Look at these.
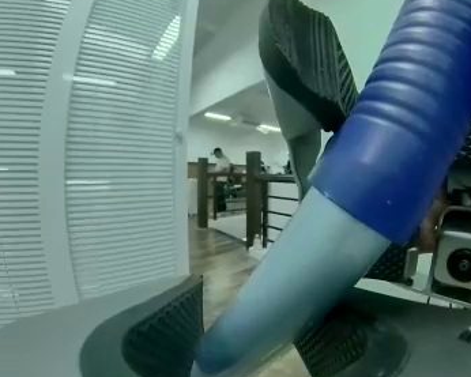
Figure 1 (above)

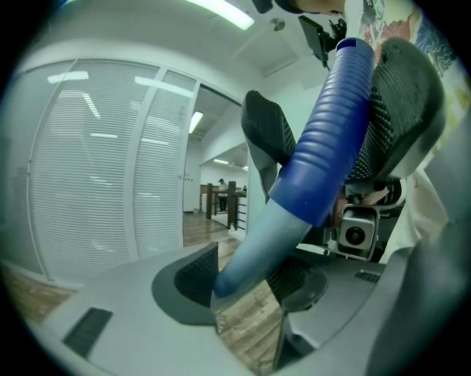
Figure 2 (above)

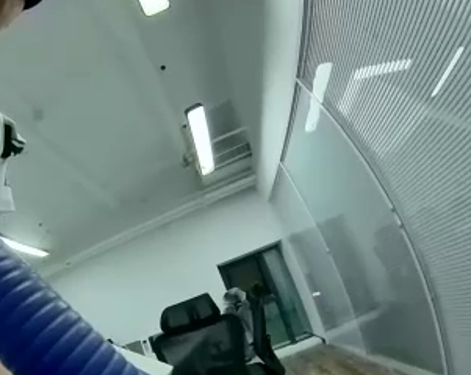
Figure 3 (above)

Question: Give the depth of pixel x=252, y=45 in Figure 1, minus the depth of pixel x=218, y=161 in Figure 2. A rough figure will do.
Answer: -7 feet

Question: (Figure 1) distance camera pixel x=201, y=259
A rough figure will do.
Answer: 8 feet

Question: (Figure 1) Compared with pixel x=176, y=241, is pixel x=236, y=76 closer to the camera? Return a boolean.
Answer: false

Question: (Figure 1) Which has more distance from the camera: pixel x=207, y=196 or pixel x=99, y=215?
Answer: pixel x=207, y=196

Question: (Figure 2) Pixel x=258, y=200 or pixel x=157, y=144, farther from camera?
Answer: pixel x=258, y=200

